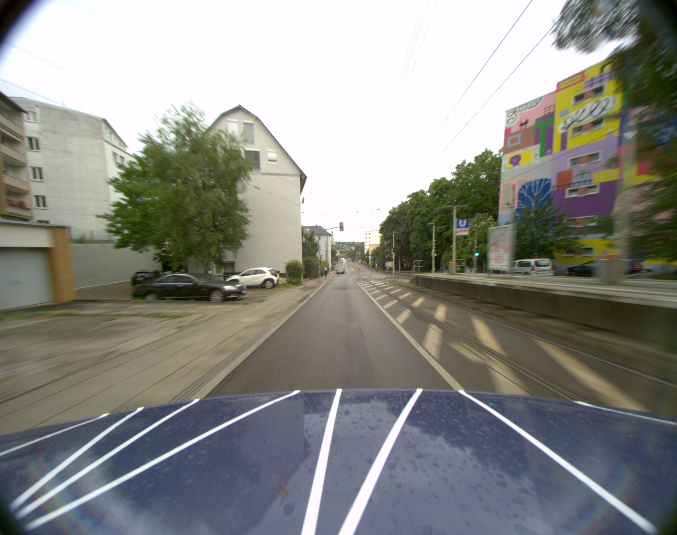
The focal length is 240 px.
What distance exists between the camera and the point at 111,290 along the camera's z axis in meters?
20.0

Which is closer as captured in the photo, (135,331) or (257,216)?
(135,331)

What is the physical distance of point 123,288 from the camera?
21.7 meters

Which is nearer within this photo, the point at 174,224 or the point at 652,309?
the point at 652,309

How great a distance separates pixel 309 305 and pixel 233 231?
1196 centimetres

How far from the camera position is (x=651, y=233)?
1251 cm

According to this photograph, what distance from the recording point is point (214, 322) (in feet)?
23.5

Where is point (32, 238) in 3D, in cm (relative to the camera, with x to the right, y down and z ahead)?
(-1188, -124, 919)

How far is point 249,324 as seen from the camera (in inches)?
279

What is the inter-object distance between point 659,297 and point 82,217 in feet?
161

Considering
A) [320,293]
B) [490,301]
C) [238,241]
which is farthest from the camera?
[238,241]

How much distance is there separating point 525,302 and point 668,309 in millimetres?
3049

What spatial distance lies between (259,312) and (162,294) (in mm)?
5427

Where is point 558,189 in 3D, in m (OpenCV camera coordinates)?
(21.01, -7.74, 22.82)

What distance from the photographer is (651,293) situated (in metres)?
3.54

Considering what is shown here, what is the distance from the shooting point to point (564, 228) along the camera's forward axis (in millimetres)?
22038

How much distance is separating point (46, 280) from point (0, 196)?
23323 mm

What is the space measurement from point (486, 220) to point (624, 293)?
2647 cm

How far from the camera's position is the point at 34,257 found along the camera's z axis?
9.44 m

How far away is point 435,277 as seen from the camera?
44.8ft

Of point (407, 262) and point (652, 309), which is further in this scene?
point (407, 262)

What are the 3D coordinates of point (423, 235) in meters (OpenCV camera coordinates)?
(15.21, -6.27, 43.13)

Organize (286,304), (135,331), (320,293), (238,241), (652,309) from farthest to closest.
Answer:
(238,241)
(320,293)
(286,304)
(135,331)
(652,309)
